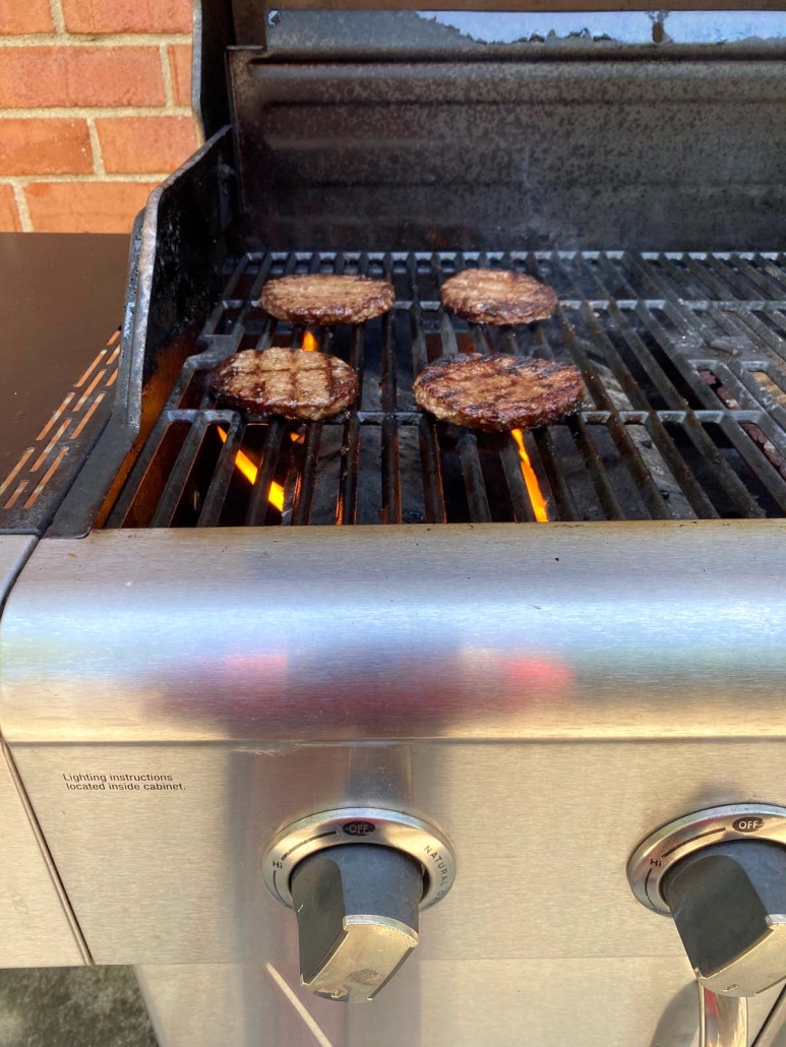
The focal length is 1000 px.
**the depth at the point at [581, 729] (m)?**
~0.424 metres

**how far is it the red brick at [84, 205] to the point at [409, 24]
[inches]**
~18.5 inches

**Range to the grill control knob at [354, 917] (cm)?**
~41.9 centimetres

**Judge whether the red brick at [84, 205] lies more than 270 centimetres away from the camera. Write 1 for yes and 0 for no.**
0

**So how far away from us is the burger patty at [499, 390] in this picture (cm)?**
~64.9 centimetres

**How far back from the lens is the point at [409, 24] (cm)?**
~78.0 centimetres

